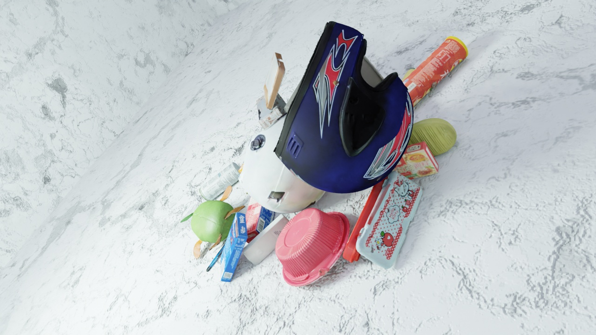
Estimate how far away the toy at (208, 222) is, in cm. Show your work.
Edge pixels: (181, 222), (232, 186)
True size across the line of sight ≈ 17.6 cm
Size in pixels = sqrt((232 - 181)^2 + (222 - 186)^2) = 62 px
Focal length ≈ 430 px
Distance from the camera = focal length * true size / size in pixels = 430 * 17.6 / 62 = 122.1 cm
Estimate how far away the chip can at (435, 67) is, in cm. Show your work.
Edge pixels: (408, 92), (462, 41)
True size across the line of sight ≈ 19.0 cm
Size in pixels = sqrt((462 - 408)^2 + (92 - 41)^2) = 74 px
Distance from the camera = focal length * true size / size in pixels = 430 * 19.0 / 74 = 110.4 cm
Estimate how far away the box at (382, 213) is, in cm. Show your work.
Edge pixels: (395, 170), (354, 261)
True size across the line of sight ≈ 19.9 cm
Size in pixels = sqrt((395 - 354)^2 + (261 - 170)^2) = 100 px
Distance from the camera = focal length * true size / size in pixels = 430 * 19.9 / 100 = 85.6 cm
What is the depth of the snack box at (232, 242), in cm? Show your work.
Edge pixels: (244, 214), (220, 280)
True size across the line of sight ≈ 17.3 cm
Size in pixels = sqrt((244 - 220)^2 + (280 - 214)^2) = 70 px
Distance from the camera = focal length * true size / size in pixels = 430 * 17.3 / 70 = 106.3 cm
